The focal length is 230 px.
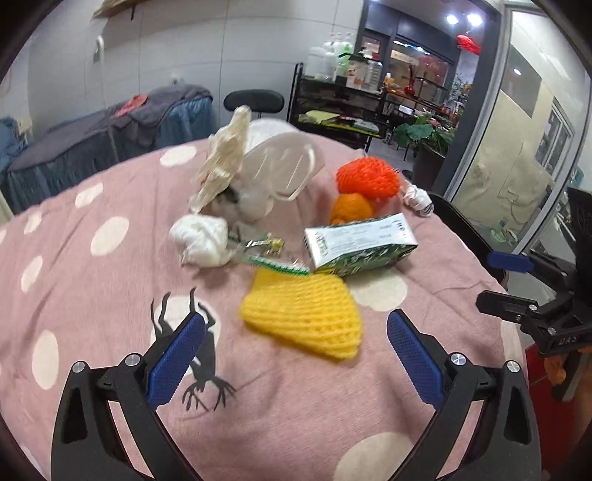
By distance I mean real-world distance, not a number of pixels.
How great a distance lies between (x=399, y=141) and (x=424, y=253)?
86.99 inches

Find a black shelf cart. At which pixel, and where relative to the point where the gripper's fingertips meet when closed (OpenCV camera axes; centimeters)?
(333, 104), offset (14.5, -60.2, 62.6)

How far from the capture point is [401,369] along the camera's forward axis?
0.146 meters

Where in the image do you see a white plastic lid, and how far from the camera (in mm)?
(281, 163), 225 mm

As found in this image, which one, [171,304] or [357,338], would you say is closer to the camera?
[357,338]

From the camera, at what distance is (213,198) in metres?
0.212

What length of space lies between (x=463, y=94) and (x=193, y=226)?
193.11 inches

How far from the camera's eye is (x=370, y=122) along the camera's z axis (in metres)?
0.757

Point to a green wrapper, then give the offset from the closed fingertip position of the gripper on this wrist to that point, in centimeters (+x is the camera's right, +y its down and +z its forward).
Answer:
(274,259), offset (-1.8, -2.6, 5.7)

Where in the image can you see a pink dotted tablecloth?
[74,296]

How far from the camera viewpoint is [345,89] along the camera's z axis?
69.9cm

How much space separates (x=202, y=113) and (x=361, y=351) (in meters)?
1.121

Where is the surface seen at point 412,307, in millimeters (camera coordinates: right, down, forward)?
(117, 59, 203)

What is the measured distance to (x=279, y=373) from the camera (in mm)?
142

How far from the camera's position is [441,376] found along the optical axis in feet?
0.194

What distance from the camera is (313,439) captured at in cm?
10.8

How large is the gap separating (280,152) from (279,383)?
0.684ft

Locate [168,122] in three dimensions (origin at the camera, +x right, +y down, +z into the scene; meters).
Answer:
(-0.475, -0.467, 0.652)

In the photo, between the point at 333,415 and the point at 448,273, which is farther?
the point at 448,273

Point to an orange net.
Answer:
[352, 209]

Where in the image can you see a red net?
(368, 178)

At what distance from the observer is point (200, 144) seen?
0.373 metres

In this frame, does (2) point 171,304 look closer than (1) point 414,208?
Yes
